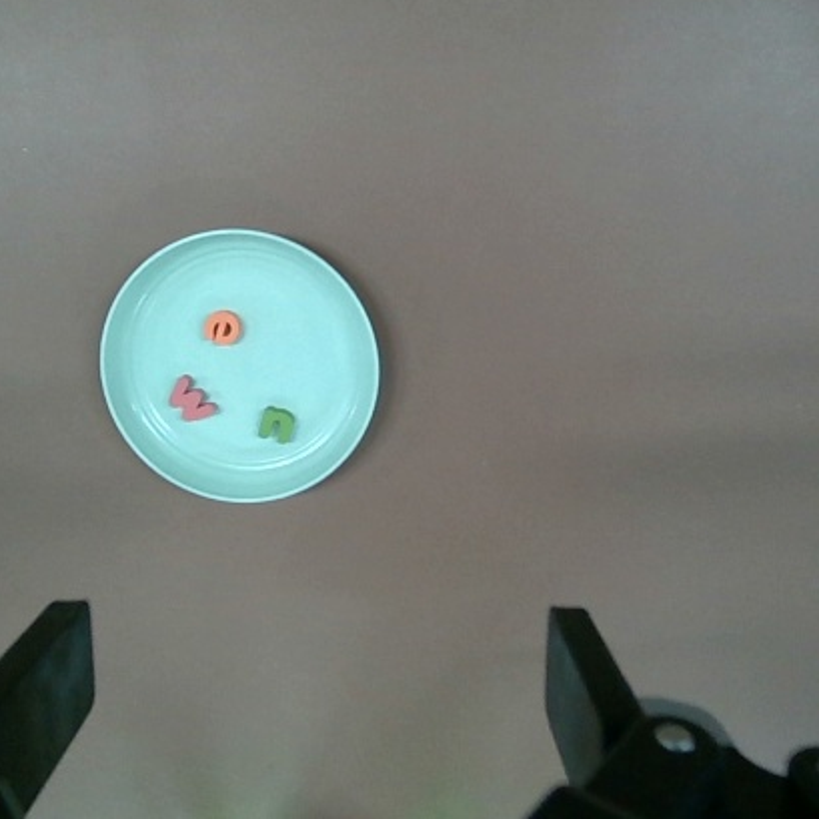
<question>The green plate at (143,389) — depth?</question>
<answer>~22.3 inches</answer>
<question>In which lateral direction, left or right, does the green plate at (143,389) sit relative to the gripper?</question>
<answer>Left</answer>
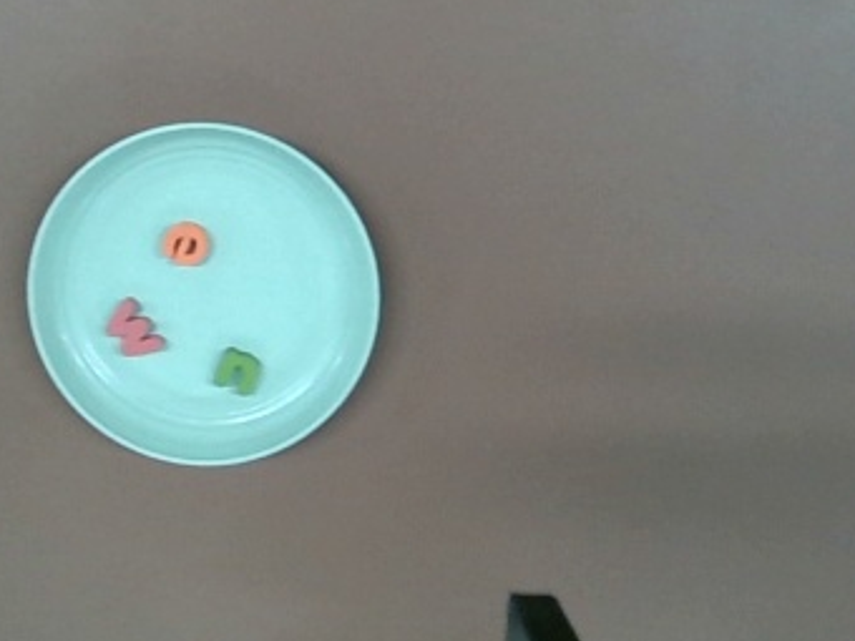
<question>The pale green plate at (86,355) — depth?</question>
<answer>~22.5 inches</answer>
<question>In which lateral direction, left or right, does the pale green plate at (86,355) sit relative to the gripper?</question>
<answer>Left</answer>
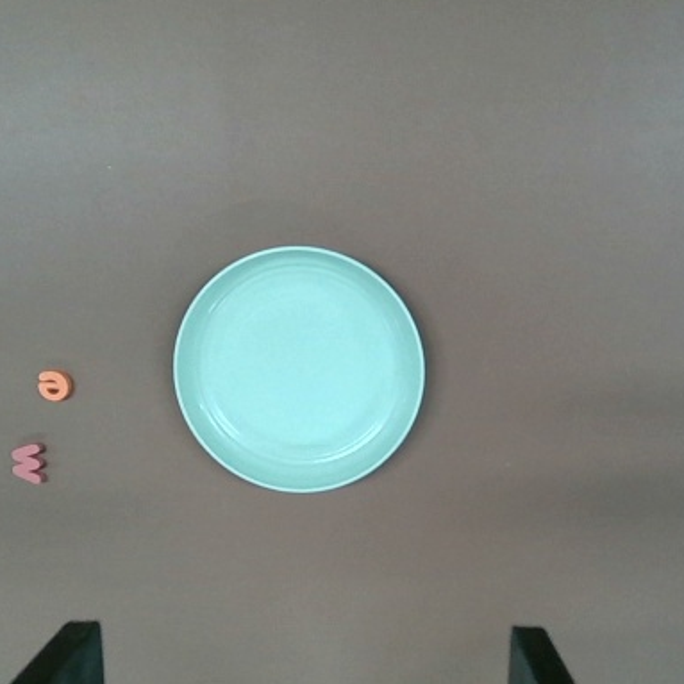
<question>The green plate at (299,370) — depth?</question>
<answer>~22.2 inches</answer>
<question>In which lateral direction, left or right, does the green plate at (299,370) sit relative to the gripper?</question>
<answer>Left</answer>
